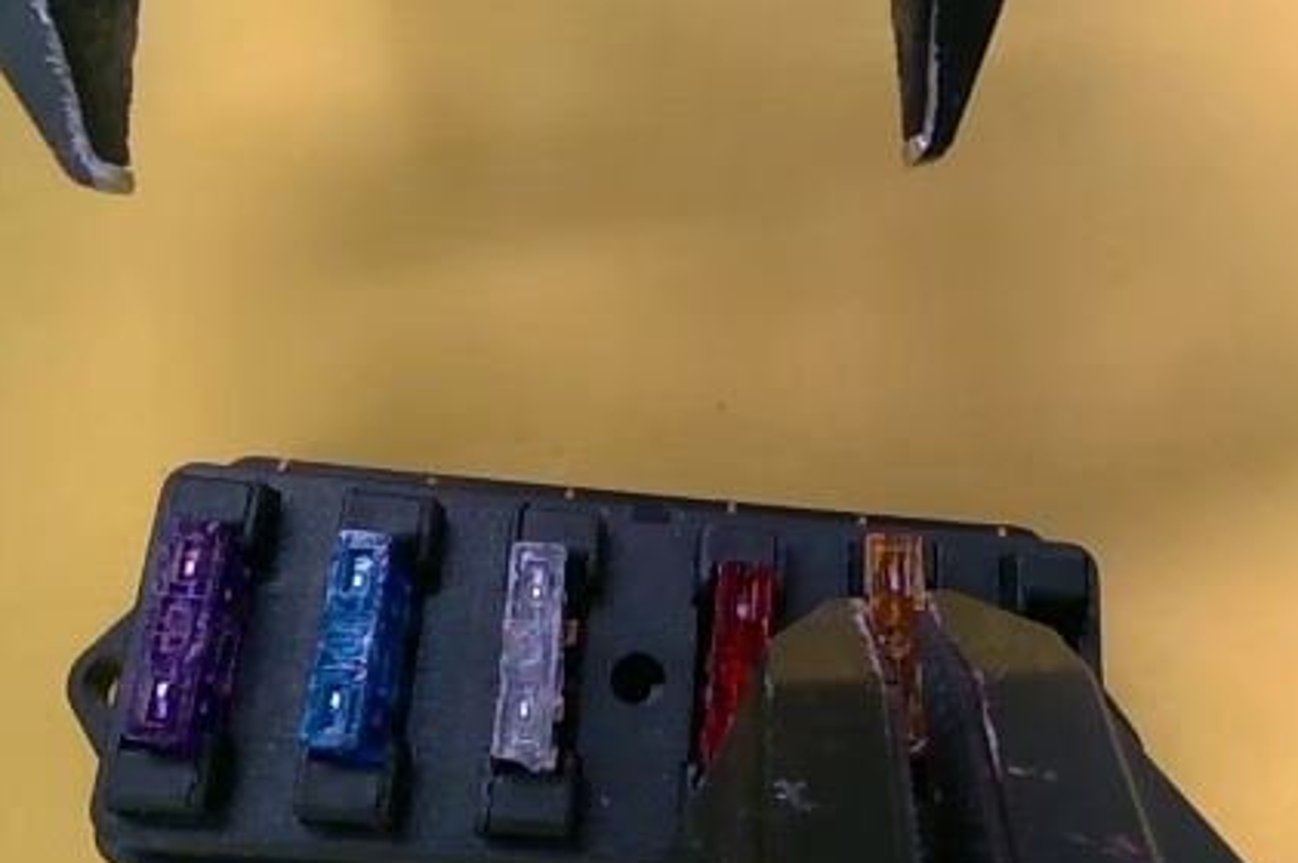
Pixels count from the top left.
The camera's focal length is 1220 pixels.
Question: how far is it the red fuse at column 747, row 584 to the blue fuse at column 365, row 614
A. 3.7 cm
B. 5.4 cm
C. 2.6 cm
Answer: A.

